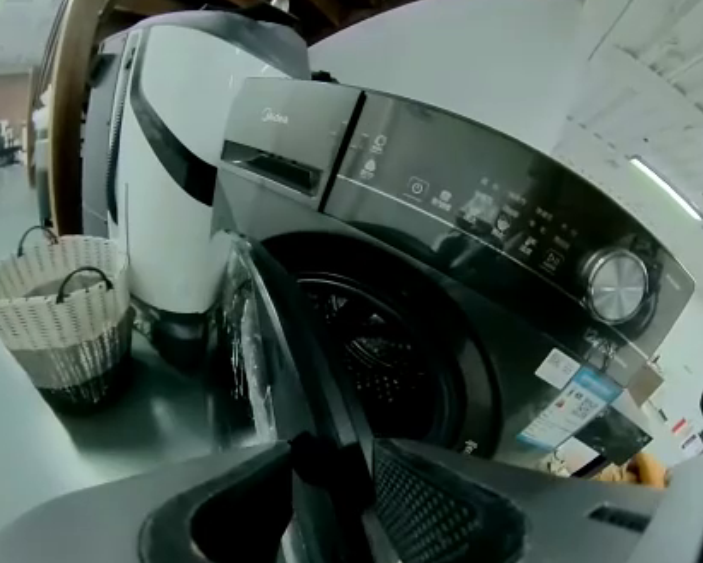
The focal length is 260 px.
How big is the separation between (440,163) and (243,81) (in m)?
0.288

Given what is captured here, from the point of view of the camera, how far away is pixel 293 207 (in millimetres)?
296

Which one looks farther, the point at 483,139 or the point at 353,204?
the point at 353,204

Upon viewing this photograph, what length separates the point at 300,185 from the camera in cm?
28.3

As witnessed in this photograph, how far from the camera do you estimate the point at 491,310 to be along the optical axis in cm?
23.1

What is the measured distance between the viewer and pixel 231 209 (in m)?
0.350

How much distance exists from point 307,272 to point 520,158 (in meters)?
0.255

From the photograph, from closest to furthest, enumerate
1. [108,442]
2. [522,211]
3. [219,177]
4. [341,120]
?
1. [522,211]
2. [341,120]
3. [219,177]
4. [108,442]

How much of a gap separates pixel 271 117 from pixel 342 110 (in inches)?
3.88

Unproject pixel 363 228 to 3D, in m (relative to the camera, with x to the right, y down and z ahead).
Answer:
(0.012, -0.055, 0.266)

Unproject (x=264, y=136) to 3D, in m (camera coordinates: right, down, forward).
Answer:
(-0.103, -0.182, 0.291)

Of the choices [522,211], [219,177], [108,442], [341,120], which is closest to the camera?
[522,211]

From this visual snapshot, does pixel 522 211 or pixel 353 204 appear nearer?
pixel 522 211

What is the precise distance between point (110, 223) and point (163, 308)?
31.2 centimetres

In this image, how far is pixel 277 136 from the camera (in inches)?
11.10

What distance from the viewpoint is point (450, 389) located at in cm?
27.9

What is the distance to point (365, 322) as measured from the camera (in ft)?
1.035

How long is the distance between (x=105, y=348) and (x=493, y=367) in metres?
0.819

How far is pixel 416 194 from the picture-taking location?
0.774ft

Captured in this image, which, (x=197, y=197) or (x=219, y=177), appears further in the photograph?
(x=197, y=197)

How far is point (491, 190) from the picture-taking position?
0.209 metres

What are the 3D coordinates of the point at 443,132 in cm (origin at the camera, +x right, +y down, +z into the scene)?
(8.3, -13.4, 21.5)

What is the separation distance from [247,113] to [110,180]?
1.931ft
